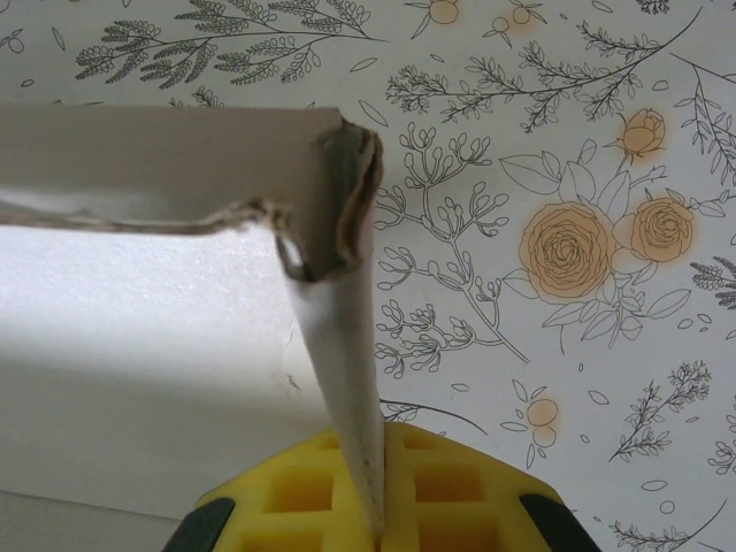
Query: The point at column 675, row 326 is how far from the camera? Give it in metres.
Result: 0.183 metres
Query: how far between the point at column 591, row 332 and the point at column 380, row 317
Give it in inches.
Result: 3.4 inches
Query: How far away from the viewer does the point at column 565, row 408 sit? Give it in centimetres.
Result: 18.0 centimetres
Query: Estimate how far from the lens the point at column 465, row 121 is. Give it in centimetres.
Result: 17.2 centimetres
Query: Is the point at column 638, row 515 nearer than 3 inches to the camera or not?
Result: no
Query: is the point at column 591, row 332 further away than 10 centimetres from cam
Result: yes
